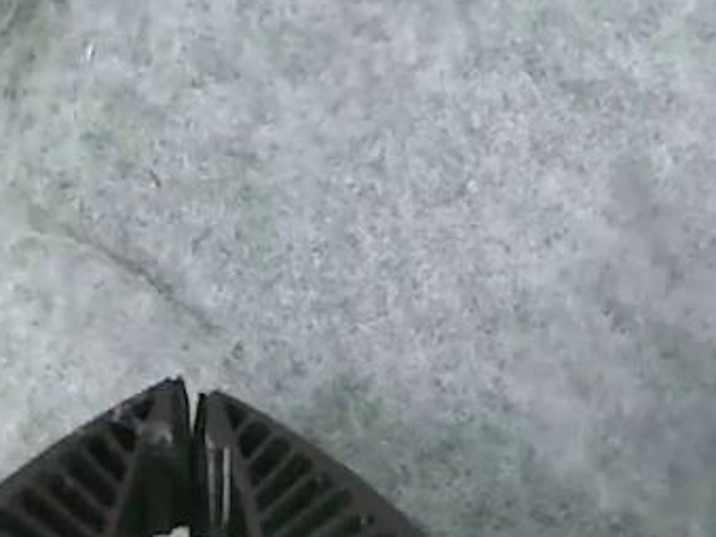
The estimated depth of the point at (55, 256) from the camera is 16.1 cm.
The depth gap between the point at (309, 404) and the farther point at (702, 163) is 2.9 cm.
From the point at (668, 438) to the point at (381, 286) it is 5.6 cm.
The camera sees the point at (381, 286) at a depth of 17.2 cm.
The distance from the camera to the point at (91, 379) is 15.6 cm.
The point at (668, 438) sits 17.3 cm from the camera.
